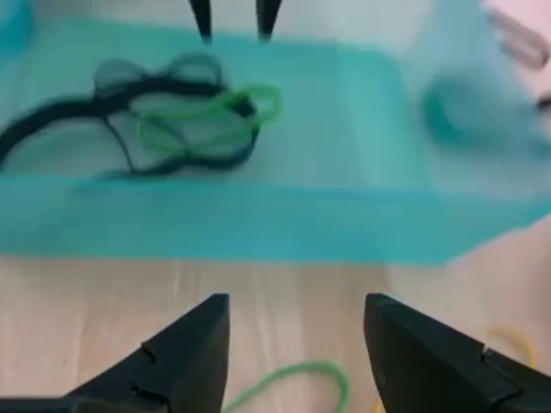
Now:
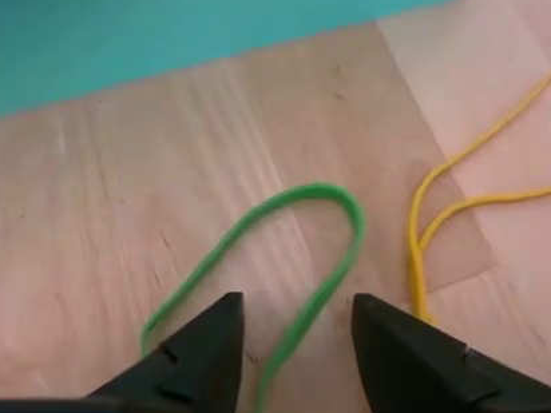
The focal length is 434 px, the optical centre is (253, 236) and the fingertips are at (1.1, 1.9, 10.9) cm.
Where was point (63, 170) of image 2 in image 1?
[173, 305]
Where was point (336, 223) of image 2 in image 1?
[332, 392]
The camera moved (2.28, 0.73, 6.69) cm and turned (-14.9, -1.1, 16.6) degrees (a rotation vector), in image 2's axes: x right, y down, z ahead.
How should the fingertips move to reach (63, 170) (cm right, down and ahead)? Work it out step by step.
Same point in image 1: (173, 305)
Lens distortion: small
With the camera's turn undone = (173, 305) rotated by (14.9, 1.1, -16.6) degrees = (189, 211)
Disparity in x = 189 - 63 = 126 px
Pixels from centre = 189 - 253 = -64 px
Depth = (focal length * move right - pixels from centre * move ahead) / disparity = (434 * 2.28 - (-64) * 6.69) / 126 = (989.52 - (-428.16)) / 126 = 1417.68 / 126 = 11.3 cm
Right of the camera = (x - centre x) * depth / focal length = (63 - 253) * 11.3 / 434 = -4.9 cm
Down from the camera = (y - centre y) * depth / focal length = (170 - 236) * 11.3 / 434 = -1.7 cm
Offset = (right, down, depth) - fingertips = (-4.9, -1.7, 11.3) - (1.1, 1.9, 10.9) = (-6.0, -3.6, 0.4) cm
Would the fingertips close on that exact spot? no
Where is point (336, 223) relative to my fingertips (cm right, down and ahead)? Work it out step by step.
Same point in image 1: (332, 392)
Lens distortion: small
With the camera's turn undone = (332, 392) rotated by (14.9, 1.1, -16.6) degrees = (360, 247)
Disparity in x = 360 - 336 = 24 px
Pixels from centre = 360 - 253 = 107 px
Depth = (focal length * move right - pixels from centre * move ahead) / disparity = (434 * 2.28 - 107 * 6.69) / 24 = (989.52 - 715.83) / 24 = 273.69 / 24 = 11.4 cm
Right of the camera = (x - centre x) * depth / focal length = (336 - 253) * 11.4 / 434 = 2.2 cm
Down from the camera = (y - centre y) * depth / focal length = (223 - 236) * 11.4 / 434 = -0.3 cm
Offset = (right, down, depth) - fingertips = (2.2, -0.3, 11.4) - (1.1, 1.9, 10.9) = (1.1, -2.2, 0.5) cm
Would the fingertips close on that exact spot? no
